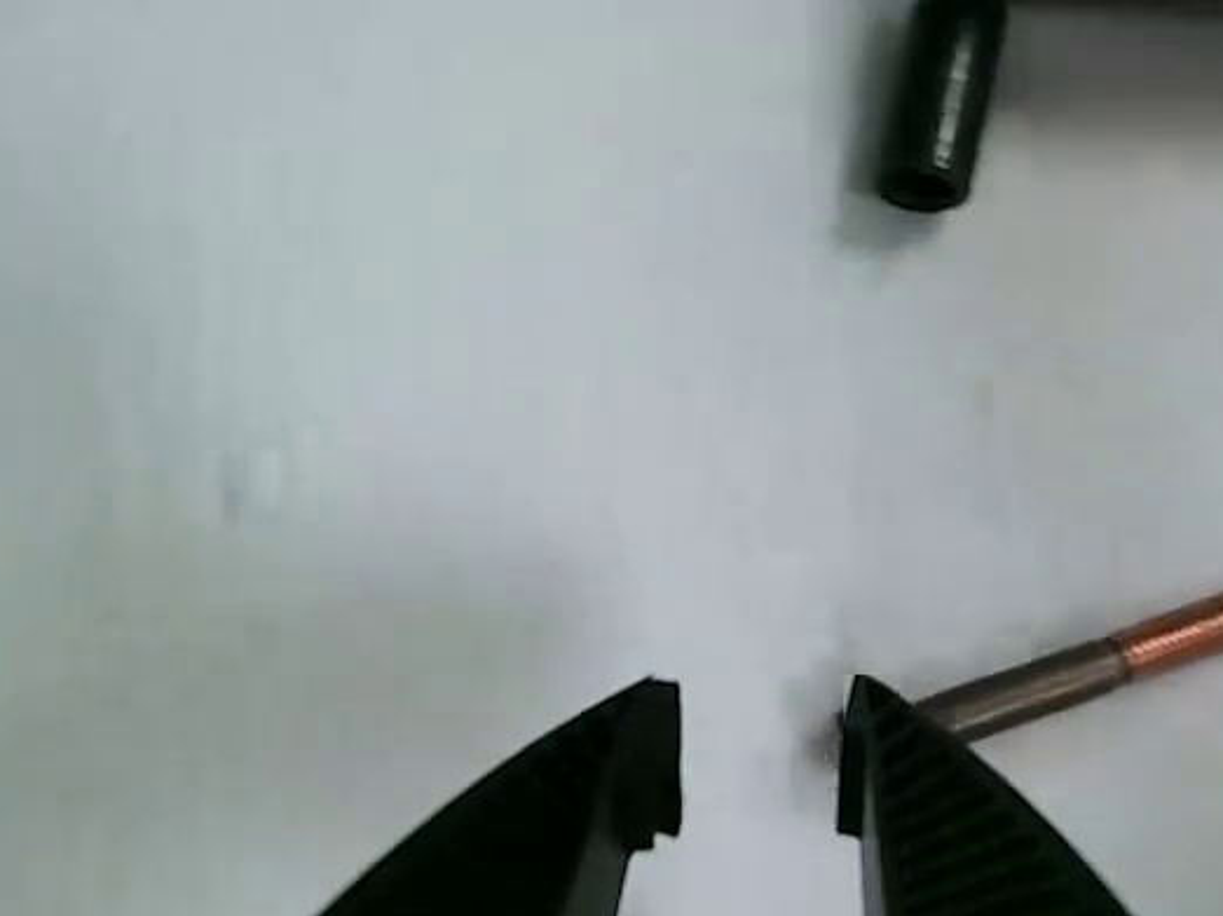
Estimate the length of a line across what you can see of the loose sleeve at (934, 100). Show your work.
Actual span ≈ 1.7 cm
Edge pixels: (893, 92), (986, 112)
Span in pixels = √((986 − 893)² + (112 − 92)²) = 95 px
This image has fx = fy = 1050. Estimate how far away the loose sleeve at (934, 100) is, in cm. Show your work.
Distance = focal length × actual span / span in pixels = 1050 × 1.7 / 95 = 18.8 cm
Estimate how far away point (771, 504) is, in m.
0.190
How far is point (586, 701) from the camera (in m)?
0.187
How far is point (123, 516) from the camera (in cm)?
19.6
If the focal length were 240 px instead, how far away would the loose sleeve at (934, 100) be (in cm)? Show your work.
Distance = focal length × actual span / span in pixels = 240 × 1.7 / 95 = 4.3 cm
